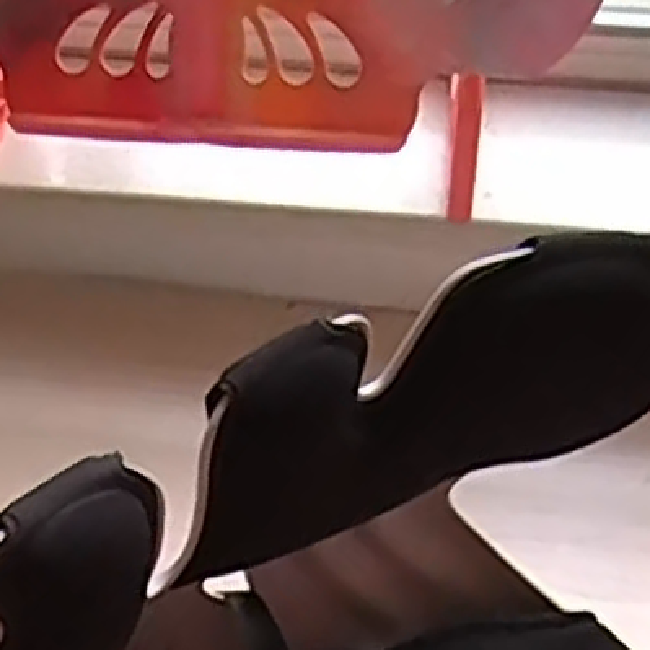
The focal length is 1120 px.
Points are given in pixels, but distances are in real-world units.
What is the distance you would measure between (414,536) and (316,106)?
265 millimetres

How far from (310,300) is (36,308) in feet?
0.645

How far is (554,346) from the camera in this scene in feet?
1.216

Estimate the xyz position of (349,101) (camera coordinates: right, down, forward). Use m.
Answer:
(0.015, -0.134, 0.675)

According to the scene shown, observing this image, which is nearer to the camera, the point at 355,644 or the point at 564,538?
the point at 355,644

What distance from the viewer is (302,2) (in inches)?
25.72

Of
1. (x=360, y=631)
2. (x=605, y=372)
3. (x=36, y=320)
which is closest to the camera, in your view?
(x=605, y=372)

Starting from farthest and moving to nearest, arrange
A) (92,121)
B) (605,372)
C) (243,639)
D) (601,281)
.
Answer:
1. (92,121)
2. (243,639)
3. (605,372)
4. (601,281)

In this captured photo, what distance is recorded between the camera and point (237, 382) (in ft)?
1.036

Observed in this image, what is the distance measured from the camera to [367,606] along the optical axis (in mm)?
595

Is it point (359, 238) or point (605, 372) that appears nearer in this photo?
point (605, 372)

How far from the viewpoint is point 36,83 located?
672 mm

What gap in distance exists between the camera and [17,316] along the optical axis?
76.6 centimetres

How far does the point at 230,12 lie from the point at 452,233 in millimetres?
193

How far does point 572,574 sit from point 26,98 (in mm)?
433

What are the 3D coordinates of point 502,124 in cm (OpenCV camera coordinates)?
(12.7, -14.4, 81.7)

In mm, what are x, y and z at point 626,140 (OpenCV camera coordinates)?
(215, -132, 819)

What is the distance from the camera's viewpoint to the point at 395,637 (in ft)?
1.988

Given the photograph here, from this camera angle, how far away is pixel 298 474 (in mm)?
367

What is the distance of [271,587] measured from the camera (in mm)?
577

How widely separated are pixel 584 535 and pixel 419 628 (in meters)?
0.135

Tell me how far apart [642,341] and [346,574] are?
261mm

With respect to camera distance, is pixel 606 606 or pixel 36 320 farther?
pixel 36 320
